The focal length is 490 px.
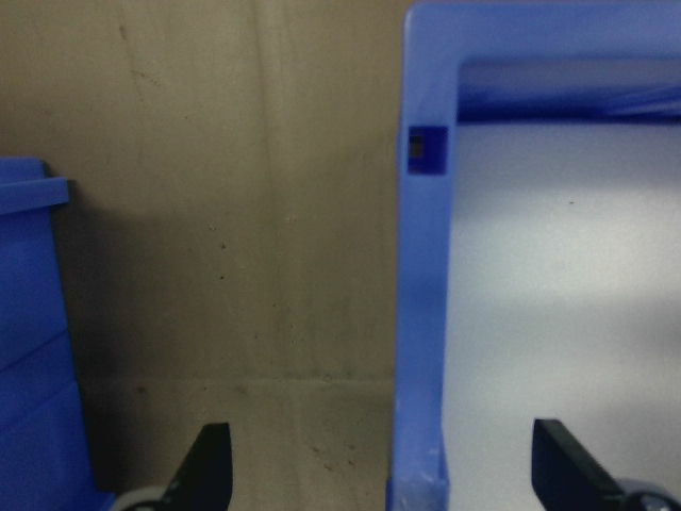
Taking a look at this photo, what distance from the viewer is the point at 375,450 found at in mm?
272

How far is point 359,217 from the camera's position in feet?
0.80

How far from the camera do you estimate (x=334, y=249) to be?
0.816ft

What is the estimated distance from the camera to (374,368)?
0.856ft

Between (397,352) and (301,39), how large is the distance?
0.557 feet

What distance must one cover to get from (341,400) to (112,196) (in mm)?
162

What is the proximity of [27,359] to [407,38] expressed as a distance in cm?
23.7

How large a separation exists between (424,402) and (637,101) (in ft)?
0.42

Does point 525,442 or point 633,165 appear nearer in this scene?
point 633,165

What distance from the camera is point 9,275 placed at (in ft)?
0.76

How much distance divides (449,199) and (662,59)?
0.05 meters

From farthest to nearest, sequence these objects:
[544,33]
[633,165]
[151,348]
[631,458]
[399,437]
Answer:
1. [151,348]
2. [631,458]
3. [633,165]
4. [399,437]
5. [544,33]

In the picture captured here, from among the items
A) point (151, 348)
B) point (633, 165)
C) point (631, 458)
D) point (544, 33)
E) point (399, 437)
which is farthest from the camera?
point (151, 348)

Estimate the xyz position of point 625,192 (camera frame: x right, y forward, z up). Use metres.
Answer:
(0.120, 0.211, 0.027)

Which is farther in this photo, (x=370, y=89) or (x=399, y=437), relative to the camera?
(x=370, y=89)

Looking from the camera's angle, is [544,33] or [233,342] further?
[233,342]

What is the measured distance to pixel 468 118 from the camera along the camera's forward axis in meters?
0.21

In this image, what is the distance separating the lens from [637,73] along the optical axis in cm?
11.9

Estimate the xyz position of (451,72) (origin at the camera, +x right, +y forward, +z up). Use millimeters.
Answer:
(22, 102, 38)

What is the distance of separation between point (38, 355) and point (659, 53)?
28.0 cm

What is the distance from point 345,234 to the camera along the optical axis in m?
0.25

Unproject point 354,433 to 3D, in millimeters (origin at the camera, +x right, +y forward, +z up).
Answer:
(6, 271, -99)

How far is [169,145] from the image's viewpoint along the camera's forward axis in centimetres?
24.6
